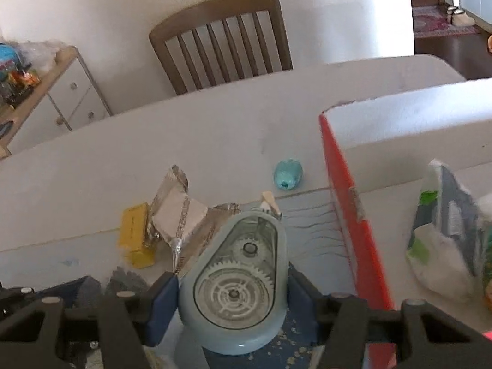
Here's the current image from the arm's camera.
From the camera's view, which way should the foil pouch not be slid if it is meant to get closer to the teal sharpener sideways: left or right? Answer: left
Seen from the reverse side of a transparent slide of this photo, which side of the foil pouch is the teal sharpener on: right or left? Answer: left
